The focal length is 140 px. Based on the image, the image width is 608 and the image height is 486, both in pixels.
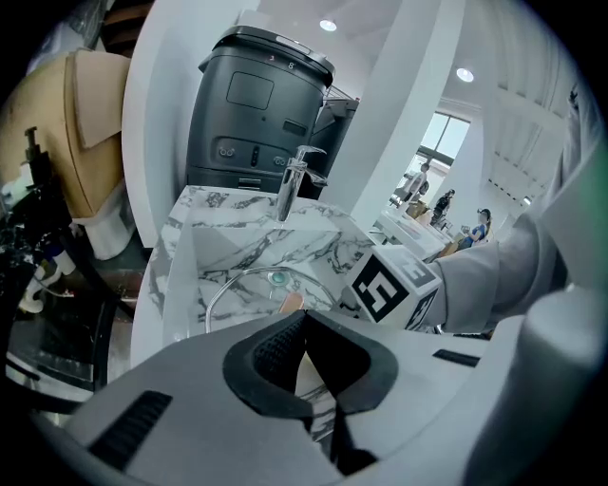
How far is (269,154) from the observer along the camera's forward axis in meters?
0.571

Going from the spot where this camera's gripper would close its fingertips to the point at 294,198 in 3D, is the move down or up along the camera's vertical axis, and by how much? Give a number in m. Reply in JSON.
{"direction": "up", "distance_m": 0.153}

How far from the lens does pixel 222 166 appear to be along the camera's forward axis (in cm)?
51.6

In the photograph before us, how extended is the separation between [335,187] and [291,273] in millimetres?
470

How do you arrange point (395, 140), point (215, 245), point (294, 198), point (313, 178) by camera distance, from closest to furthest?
point (313, 178) → point (215, 245) → point (294, 198) → point (395, 140)

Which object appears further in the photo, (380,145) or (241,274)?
(380,145)

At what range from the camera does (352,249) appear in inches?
16.12

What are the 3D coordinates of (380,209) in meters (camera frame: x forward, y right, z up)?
(0.640, 0.382, 0.156)

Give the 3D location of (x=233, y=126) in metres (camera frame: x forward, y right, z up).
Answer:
(0.436, -0.267, 0.446)

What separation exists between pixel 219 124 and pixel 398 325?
2.382 ft

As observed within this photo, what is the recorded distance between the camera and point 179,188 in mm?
711

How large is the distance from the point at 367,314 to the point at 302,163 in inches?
11.28

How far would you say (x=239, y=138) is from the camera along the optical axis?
0.475 metres

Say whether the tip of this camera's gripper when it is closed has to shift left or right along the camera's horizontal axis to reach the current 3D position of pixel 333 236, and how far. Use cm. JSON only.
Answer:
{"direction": "right", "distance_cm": 9.0}

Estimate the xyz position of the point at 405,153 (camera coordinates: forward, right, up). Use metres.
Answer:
(0.462, 0.426, 0.365)

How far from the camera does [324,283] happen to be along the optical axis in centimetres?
41.5

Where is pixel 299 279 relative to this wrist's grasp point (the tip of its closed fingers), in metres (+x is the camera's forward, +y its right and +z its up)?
(0.288, -0.015, -0.056)

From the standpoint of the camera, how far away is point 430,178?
12.086 ft

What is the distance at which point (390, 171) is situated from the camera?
19.70 inches

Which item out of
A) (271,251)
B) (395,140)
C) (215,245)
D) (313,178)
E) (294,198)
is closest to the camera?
(313,178)

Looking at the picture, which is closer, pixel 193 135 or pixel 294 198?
pixel 294 198

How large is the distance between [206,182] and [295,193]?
1.559ft

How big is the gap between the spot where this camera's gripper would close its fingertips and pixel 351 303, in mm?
76

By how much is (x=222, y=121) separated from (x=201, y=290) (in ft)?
1.936

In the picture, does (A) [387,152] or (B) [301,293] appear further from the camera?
(A) [387,152]

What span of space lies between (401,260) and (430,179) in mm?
5957

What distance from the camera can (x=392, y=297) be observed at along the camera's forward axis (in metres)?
0.111
